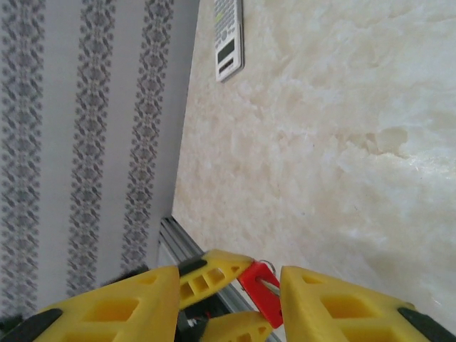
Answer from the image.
Distance from the fingertips to the red padlock @ (265, 299): ten centimetres.
